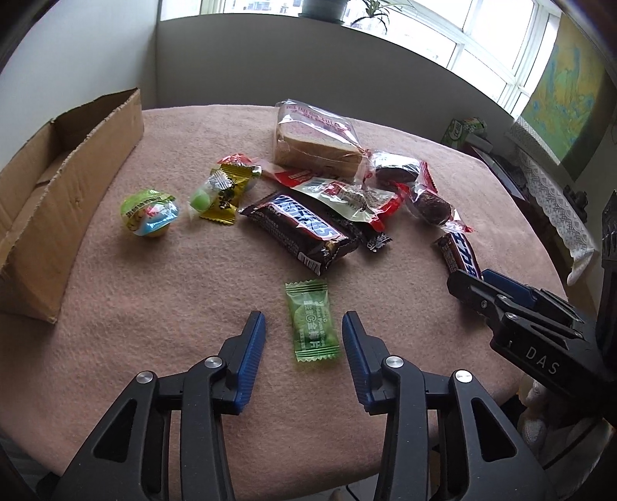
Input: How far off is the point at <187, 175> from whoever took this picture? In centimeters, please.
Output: 18.3 cm.
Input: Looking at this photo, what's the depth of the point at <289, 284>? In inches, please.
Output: 5.4 in.
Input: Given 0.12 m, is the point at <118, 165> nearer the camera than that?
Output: No.
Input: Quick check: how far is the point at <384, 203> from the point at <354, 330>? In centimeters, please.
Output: 12.8 cm.
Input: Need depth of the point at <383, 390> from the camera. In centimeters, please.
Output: 6.8 cm.
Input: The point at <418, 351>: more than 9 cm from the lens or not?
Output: Yes.
